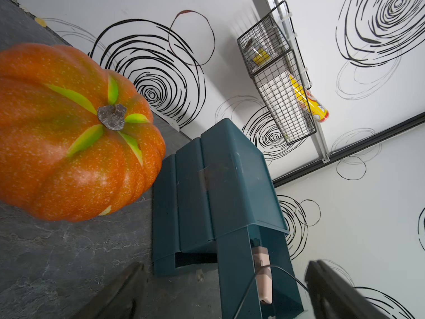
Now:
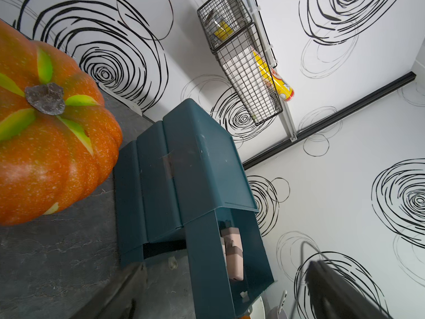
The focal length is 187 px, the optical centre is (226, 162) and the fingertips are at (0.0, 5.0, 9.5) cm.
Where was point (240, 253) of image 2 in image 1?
[269, 274]
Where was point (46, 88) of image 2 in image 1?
[114, 108]
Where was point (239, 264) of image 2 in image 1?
[267, 286]
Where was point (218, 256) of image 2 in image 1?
[249, 273]
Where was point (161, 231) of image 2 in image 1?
[193, 242]
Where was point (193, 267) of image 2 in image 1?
[223, 281]
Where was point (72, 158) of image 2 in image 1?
[126, 168]
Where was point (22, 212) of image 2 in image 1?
[85, 211]
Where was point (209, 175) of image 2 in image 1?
[243, 192]
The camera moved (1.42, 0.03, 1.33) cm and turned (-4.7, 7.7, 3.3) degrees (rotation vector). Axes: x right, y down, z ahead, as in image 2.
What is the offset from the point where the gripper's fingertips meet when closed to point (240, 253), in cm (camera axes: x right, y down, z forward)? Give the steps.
In image 1: (269, 274)
Lens distortion: small
Corrected for the turn = (269, 274) rotated by (4.7, -7.7, -3.3) degrees = (247, 250)
Shift in x = 247 - 240 = 7 px, too small to triangulate
Depth by eye: about 32.7 cm
Right of the camera: about 2.5 cm
Down from the camera: about 14.7 cm
Offset = (right, down, depth) - fingertips = (2.5, 14.7, 32.7) - (0.0, 5.0, 9.5) = (2.5, 9.7, 23.2) cm
Is that point where the fingertips would close? no
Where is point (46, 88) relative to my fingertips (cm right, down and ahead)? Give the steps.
In image 1: (114, 108)
Lens distortion: small
Corrected for the turn = (114, 108) rotated by (4.7, -7.7, -3.3) degrees = (69, 93)
Shift in x = 69 - 46 = 23 px
Pixels from centre = 69 - 226 = -157 px
Depth = (focal length * move right - pixels from centre * move ahead) / shift = (187 * 1.42 - (-157) * 1.33) / 23 = (265.54 - (-208.81)) / 23 = 474.35 / 23 = 20.6 cm
Right of the camera: about -19.8 cm
Down from the camera: about -7.7 cm
Offset = (right, down, depth) - fingertips = (-19.8, -7.7, 20.6) - (0.0, 5.0, 9.5) = (-19.8, -12.7, 11.1) cm
Is that point where the fingertips would close? no
